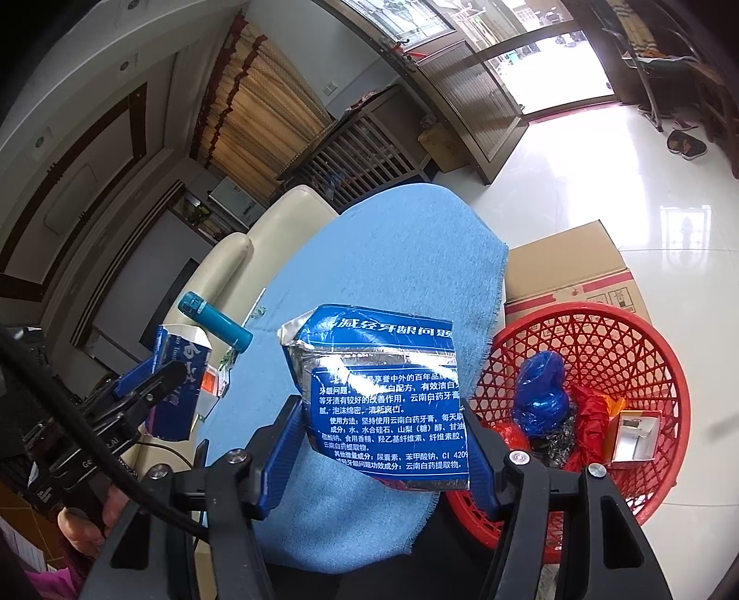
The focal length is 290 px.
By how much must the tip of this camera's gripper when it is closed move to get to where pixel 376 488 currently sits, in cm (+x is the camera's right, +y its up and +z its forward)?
(0.1, -11.0, 9.7)

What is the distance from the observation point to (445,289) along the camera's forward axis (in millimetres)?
308

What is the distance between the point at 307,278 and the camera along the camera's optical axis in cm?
67.9

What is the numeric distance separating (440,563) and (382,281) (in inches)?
14.30

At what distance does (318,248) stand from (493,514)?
31.06 inches

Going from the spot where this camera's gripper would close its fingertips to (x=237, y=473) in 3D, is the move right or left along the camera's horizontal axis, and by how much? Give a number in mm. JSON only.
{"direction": "left", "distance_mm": 42}

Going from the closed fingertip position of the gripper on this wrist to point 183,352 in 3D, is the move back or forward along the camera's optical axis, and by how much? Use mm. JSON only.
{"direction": "forward", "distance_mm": 46}

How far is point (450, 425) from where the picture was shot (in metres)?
0.098

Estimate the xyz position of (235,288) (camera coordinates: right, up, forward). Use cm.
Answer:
(-50.0, 13.3, 93.3)

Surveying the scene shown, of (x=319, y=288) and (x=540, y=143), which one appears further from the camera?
(x=540, y=143)

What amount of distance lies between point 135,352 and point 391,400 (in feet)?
16.231

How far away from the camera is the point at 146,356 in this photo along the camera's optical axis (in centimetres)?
340.6

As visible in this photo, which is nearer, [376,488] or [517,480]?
[517,480]

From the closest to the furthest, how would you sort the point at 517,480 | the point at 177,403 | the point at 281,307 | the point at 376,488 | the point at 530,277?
1. the point at 517,480
2. the point at 177,403
3. the point at 376,488
4. the point at 530,277
5. the point at 281,307

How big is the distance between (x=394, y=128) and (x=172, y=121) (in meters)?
3.347

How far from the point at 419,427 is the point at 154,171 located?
5166 millimetres

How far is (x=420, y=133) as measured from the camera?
1884 mm

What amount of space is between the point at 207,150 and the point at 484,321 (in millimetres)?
5001

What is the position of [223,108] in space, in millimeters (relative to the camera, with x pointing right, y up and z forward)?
(-1956, 2825, 2488)

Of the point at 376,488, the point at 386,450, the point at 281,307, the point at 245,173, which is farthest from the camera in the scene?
the point at 245,173

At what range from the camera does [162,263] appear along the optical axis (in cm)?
359.2

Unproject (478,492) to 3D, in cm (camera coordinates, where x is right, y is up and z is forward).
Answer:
(3.4, -5.5, 7.8)

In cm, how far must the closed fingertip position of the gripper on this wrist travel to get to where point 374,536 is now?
17.2

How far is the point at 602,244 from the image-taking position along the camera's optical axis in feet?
1.171

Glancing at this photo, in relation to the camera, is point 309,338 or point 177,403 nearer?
point 309,338

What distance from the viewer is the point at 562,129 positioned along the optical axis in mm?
1289

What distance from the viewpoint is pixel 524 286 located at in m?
0.445
